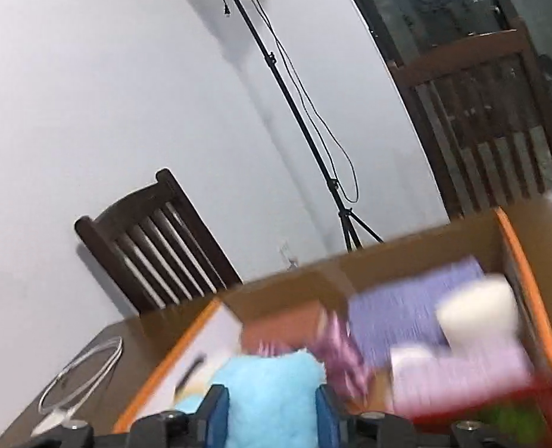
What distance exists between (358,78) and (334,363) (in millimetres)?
1674

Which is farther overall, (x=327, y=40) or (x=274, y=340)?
(x=327, y=40)

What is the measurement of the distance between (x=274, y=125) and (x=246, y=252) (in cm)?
71.5

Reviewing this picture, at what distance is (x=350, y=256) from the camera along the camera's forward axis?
17.24 inches

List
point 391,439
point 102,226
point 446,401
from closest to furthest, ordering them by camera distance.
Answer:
point 391,439 → point 446,401 → point 102,226

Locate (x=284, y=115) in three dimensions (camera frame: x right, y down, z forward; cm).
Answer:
(3.7, -49.3, 195.9)

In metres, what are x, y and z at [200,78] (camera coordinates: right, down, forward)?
(-0.293, -0.585, 1.687)

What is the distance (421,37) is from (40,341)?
182.8 cm

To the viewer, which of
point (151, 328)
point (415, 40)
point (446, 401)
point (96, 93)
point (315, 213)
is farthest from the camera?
point (315, 213)

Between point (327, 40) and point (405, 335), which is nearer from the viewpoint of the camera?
point (405, 335)

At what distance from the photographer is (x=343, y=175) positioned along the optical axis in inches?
76.71

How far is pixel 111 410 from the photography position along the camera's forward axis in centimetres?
51.8

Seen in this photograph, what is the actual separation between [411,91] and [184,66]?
0.89 metres

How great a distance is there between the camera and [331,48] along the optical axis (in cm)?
179.0

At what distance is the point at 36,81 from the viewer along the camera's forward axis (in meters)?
0.98

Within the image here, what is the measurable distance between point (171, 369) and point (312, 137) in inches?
64.14

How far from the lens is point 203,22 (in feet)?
6.15

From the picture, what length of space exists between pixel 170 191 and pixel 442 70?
2.658 ft

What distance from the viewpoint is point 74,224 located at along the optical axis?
37.64 inches

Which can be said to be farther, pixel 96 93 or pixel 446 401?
pixel 96 93

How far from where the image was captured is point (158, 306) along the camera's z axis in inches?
38.81

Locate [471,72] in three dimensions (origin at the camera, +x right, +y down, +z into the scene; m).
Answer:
(0.522, -0.428, 1.075)

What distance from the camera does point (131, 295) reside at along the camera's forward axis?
3.107 ft
